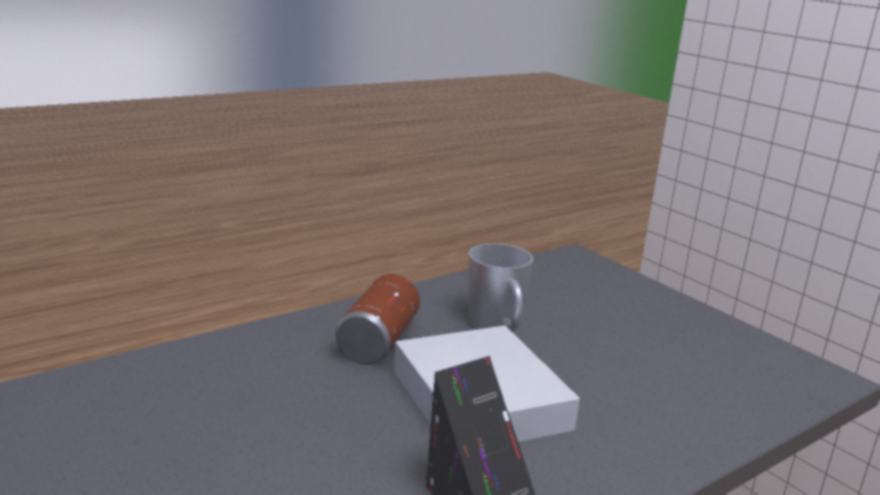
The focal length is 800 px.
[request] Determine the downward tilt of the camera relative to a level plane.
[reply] 22°
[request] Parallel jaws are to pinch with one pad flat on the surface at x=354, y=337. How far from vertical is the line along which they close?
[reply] 90°
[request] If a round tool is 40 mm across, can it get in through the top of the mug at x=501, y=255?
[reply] yes
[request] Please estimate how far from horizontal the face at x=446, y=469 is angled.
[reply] 90°
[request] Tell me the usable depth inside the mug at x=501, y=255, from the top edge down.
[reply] 92 mm
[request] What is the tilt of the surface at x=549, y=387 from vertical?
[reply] 90°
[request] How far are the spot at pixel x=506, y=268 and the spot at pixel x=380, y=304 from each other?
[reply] 158 mm
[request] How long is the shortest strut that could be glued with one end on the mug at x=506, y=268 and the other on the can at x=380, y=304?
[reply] 61 mm
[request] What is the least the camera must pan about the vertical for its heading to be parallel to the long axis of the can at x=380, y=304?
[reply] 14°
